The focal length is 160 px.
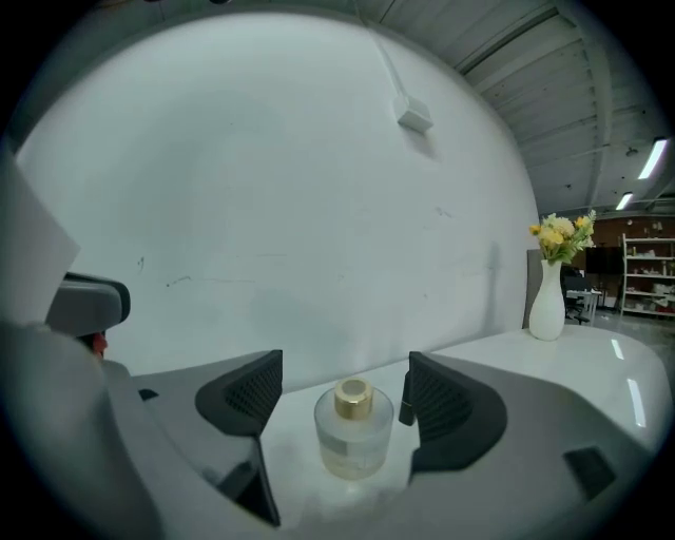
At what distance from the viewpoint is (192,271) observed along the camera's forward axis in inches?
7.09

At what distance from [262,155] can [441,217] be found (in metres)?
0.387

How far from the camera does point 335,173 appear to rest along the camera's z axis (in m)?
0.245

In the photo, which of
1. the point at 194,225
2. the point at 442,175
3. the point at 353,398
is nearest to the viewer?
the point at 353,398

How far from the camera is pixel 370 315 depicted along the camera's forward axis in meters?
0.270

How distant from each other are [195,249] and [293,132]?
0.248 meters

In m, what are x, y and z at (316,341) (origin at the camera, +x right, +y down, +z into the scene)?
(-0.036, 0.112, 0.240)

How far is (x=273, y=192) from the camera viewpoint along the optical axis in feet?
0.705

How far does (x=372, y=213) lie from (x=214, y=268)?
265 millimetres

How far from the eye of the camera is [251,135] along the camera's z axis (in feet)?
0.645

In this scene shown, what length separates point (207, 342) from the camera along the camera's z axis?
0.611 feet

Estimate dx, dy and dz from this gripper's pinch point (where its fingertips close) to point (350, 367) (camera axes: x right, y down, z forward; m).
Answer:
(0.027, 0.120, 0.153)

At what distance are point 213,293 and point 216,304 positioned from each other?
16 millimetres

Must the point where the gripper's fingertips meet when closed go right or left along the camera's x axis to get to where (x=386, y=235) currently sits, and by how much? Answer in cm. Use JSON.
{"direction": "right", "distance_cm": 9.2}

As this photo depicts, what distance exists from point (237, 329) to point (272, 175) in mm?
237

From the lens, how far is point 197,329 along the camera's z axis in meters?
0.182

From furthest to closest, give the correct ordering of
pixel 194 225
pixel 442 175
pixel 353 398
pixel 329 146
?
pixel 442 175 > pixel 329 146 > pixel 194 225 > pixel 353 398

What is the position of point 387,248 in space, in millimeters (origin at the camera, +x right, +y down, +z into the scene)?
(87, -41, 278)

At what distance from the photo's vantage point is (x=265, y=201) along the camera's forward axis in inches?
8.33

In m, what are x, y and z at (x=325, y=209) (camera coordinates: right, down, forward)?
(-0.022, -0.097, 0.241)

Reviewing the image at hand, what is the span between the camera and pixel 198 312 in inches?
7.21

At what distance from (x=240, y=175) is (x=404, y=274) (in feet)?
1.071

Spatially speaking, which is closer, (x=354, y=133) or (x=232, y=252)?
(x=232, y=252)

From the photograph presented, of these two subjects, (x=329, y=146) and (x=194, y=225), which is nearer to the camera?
(x=194, y=225)

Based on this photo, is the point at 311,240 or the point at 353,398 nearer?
the point at 353,398

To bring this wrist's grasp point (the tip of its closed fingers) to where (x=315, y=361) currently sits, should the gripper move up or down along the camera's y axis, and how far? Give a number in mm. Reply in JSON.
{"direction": "down", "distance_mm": 95}

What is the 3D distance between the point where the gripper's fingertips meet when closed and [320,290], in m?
0.138
